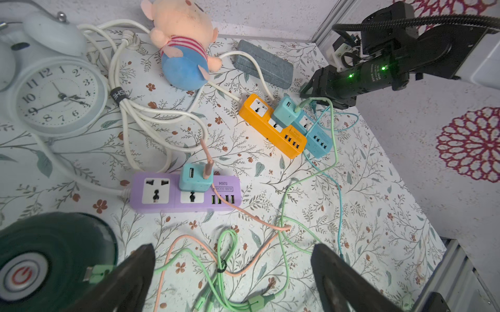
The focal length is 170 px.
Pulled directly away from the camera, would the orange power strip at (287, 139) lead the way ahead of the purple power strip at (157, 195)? yes
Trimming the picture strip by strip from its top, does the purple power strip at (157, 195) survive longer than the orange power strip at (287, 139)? yes
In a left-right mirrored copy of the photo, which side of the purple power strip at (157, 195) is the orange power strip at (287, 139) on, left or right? left
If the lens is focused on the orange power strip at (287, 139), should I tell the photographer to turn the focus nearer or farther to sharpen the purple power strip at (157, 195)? nearer
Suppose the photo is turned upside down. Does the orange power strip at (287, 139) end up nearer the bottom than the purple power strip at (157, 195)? yes
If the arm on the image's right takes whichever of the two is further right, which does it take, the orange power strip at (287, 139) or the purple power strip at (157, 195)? the orange power strip
